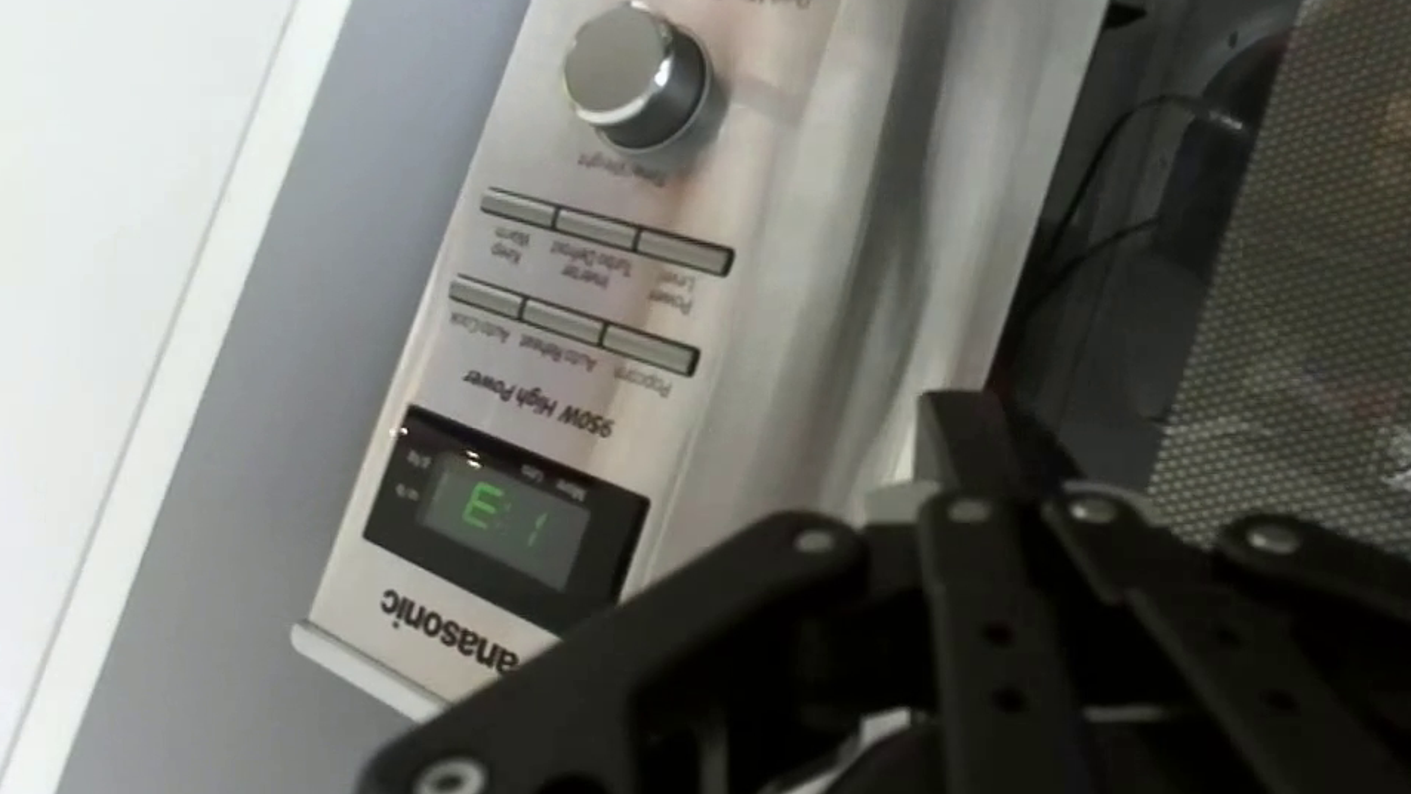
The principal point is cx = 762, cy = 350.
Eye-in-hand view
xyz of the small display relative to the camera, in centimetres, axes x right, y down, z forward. (-5.7, 3.5, 23.2)
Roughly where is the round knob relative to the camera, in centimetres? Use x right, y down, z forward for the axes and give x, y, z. (-2.7, -5.9, 22.1)
